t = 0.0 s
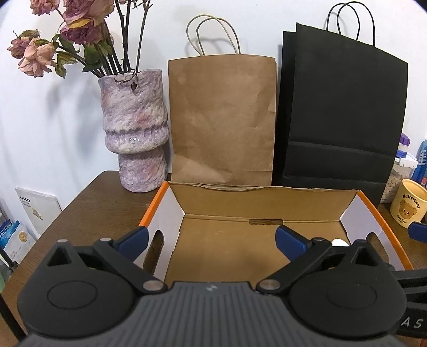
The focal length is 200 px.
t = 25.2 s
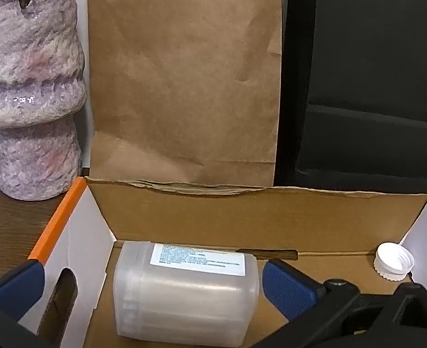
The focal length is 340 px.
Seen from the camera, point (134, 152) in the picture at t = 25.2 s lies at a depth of 15 in.
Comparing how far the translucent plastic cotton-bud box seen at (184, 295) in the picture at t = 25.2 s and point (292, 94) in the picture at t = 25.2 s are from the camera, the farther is point (292, 94) in the picture at t = 25.2 s.
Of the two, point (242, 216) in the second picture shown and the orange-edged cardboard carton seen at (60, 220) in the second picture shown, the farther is point (242, 216) in the second picture shown.
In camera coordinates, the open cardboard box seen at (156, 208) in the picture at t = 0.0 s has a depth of 10 in.
